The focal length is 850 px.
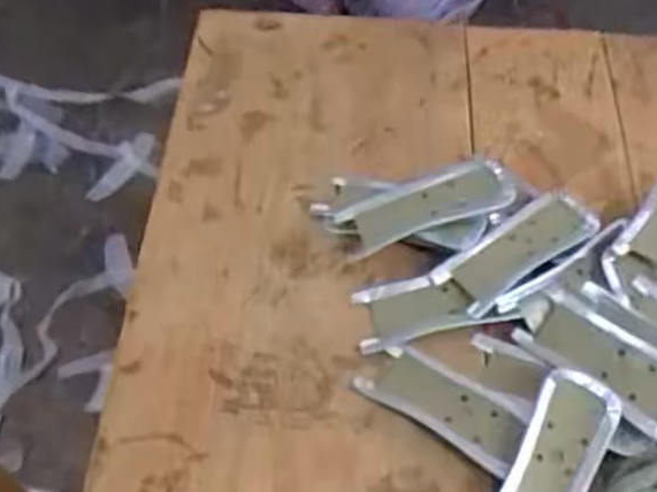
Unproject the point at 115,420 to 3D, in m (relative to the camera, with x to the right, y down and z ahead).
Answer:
(-0.126, 0.103, 0.505)

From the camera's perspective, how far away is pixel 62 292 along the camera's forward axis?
4.631 feet

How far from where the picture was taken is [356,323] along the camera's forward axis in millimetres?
553

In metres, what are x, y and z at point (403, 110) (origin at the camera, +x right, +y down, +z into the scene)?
(0.060, -0.108, 0.676)

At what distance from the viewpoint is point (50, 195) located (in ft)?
5.017

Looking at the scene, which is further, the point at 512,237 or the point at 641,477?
the point at 512,237

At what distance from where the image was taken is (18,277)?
1.396 m

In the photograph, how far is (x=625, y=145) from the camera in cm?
66.4

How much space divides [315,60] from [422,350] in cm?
28.0

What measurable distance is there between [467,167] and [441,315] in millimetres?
107

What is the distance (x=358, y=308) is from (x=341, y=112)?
7.30 inches

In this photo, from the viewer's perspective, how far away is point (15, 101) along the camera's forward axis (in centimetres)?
161.7

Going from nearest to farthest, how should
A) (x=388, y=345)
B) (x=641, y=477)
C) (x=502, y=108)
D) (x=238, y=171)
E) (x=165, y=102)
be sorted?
(x=641, y=477) < (x=388, y=345) < (x=238, y=171) < (x=502, y=108) < (x=165, y=102)

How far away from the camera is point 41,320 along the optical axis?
1.380 meters

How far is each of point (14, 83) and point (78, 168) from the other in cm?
24.6

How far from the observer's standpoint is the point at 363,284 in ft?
1.865

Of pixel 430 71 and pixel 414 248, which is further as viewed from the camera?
pixel 430 71

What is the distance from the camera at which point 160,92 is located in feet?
5.332

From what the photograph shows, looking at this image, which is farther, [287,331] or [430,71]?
[430,71]

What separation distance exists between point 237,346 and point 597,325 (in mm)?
228

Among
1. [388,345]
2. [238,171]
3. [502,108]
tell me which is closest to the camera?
[388,345]

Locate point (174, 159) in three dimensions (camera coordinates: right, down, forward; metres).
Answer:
(-0.114, -0.064, 0.628)

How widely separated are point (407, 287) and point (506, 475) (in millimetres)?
143
